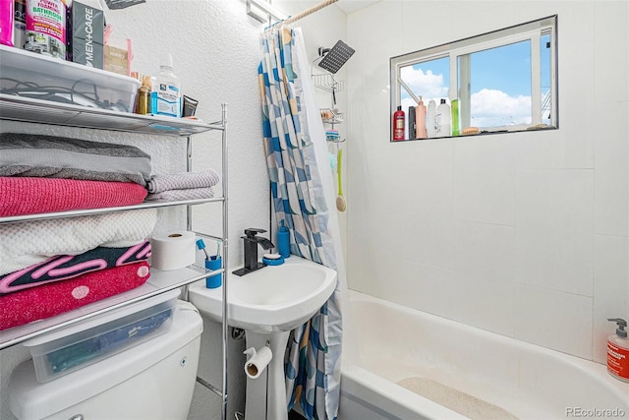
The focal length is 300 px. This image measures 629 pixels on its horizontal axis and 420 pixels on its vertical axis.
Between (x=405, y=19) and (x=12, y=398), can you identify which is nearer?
(x=12, y=398)

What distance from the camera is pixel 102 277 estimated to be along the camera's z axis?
724 mm

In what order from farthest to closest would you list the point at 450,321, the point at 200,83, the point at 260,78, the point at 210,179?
the point at 450,321 → the point at 260,78 → the point at 200,83 → the point at 210,179

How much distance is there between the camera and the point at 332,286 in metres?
1.21

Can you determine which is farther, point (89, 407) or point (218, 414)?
point (218, 414)

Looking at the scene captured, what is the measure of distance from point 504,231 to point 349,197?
98cm

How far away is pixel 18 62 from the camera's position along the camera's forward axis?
568 millimetres

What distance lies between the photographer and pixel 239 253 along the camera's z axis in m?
1.42

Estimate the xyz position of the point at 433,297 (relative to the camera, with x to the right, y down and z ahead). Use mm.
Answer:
(736, 539, 1837)

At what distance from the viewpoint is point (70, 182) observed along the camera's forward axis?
61 centimetres

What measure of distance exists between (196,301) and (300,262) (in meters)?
0.51

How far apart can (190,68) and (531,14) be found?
163cm

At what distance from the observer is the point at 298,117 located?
1310 mm

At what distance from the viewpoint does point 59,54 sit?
623 mm

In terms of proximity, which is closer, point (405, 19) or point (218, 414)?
point (218, 414)

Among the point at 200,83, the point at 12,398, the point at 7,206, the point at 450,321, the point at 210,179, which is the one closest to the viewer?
the point at 7,206

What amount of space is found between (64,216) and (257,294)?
826 millimetres

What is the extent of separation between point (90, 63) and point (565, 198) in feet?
6.17

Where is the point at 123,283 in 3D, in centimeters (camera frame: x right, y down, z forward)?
(-49, 19, 76)

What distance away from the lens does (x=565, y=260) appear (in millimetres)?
1441

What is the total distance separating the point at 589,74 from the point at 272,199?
1573 mm

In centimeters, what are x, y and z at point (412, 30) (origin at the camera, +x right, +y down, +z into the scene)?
(60, -110, 183)

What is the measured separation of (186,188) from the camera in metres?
0.88
